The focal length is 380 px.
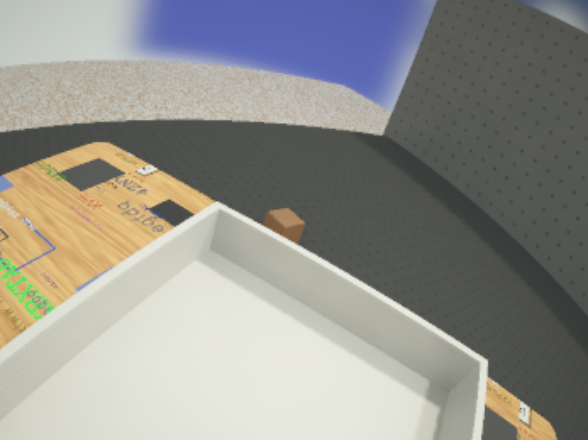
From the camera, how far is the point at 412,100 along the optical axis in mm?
684

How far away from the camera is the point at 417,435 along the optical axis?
189mm

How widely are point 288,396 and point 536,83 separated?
0.584 m

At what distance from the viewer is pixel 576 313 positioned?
0.430 metres

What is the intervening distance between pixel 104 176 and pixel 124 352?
19.5 centimetres

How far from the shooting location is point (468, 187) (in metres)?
0.611

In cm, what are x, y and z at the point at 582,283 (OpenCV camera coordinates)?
(43.8, 6.9, 45.3)

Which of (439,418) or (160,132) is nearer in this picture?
(439,418)

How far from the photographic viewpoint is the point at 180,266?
0.235 metres

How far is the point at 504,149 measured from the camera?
551mm

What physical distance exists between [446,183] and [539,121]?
200mm

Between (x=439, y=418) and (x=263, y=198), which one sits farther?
(x=263, y=198)

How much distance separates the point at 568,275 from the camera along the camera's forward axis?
0.472 m

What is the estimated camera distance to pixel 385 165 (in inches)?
22.79

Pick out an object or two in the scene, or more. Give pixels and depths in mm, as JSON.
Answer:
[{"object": "cube", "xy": [285, 224], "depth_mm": 290}]

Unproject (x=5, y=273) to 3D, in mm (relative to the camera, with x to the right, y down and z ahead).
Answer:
(-182, 27, 189)

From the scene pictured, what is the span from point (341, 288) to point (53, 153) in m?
0.310

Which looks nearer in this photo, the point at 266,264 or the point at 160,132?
the point at 266,264
